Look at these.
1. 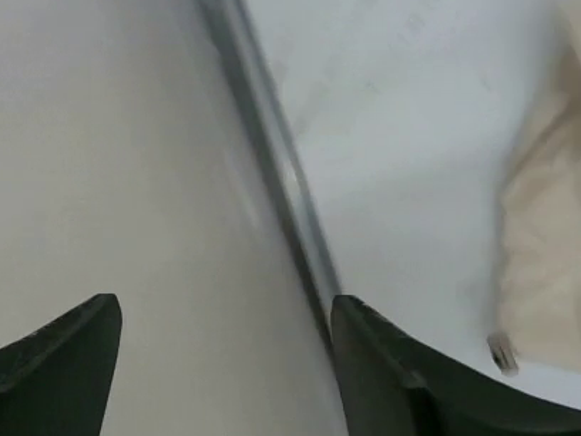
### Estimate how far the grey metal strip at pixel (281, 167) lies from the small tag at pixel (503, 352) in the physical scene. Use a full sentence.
The estimated distance from the grey metal strip at pixel (281, 167) to the small tag at pixel (503, 352) is 174 mm.

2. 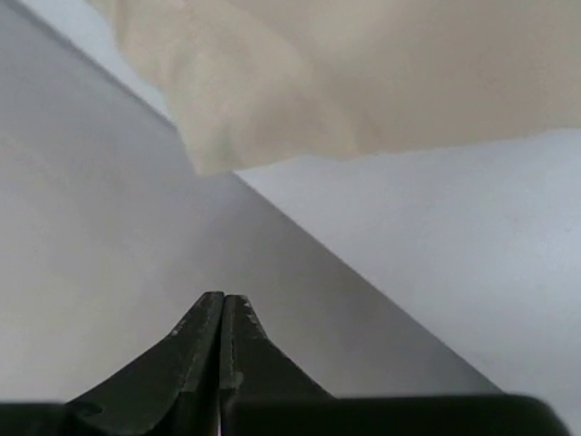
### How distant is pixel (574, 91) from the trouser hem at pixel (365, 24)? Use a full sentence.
The actual distance between the trouser hem at pixel (365, 24) and pixel (574, 91) is close to 46 mm.

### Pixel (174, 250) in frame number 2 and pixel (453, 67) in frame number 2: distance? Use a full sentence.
The distance from pixel (174, 250) in frame number 2 to pixel (453, 67) in frame number 2 is 143 mm.

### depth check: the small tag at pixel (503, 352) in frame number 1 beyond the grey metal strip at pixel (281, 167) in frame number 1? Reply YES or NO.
NO

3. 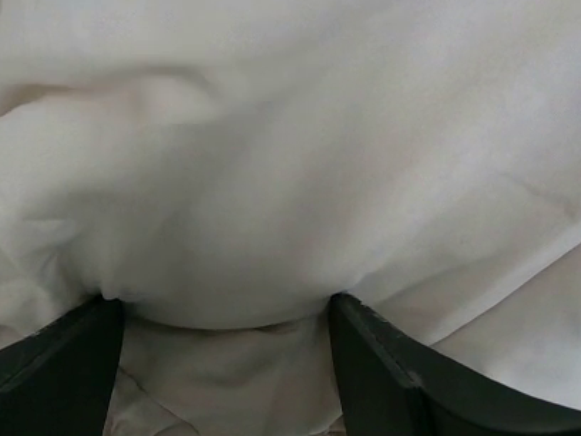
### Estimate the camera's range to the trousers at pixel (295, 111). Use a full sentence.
From the viewpoint of this photo, the trousers at pixel (295, 111) is 131 mm away.

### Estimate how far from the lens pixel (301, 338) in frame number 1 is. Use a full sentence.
From the lens, pixel (301, 338) in frame number 1 is about 416 mm away.

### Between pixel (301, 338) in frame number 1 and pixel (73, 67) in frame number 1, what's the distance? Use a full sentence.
The distance of pixel (301, 338) in frame number 1 from pixel (73, 67) in frame number 1 is about 244 mm.

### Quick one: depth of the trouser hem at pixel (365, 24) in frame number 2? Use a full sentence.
The depth of the trouser hem at pixel (365, 24) in frame number 2 is 130 mm.

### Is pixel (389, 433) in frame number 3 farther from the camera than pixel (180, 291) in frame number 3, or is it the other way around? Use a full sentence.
Of pixel (389, 433) in frame number 3 and pixel (180, 291) in frame number 3, the more distant from the viewpoint is pixel (180, 291) in frame number 3.

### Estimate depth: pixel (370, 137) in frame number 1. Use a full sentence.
In camera coordinates, pixel (370, 137) in frame number 1 has a depth of 322 mm.

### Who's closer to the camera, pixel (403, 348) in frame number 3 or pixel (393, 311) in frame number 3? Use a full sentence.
Between pixel (403, 348) in frame number 3 and pixel (393, 311) in frame number 3, the one closer to the camera is pixel (403, 348) in frame number 3.

